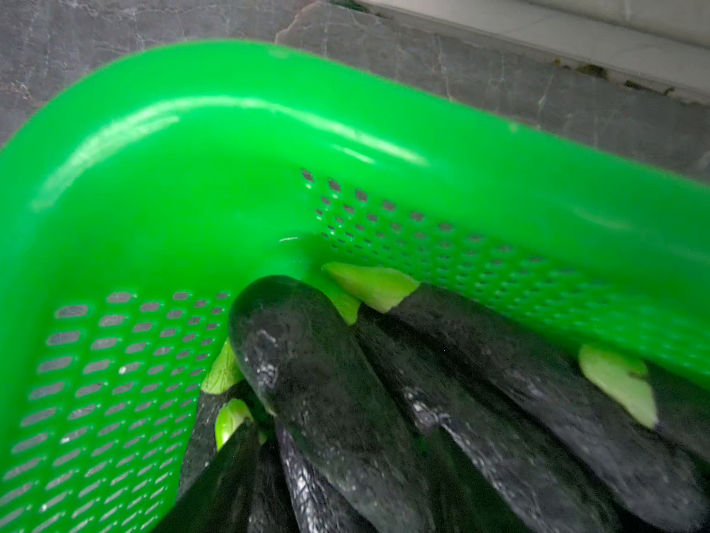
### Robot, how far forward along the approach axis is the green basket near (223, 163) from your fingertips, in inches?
0.5

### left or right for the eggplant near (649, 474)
right

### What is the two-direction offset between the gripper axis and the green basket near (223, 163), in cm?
3.0 left, then 7.6 up

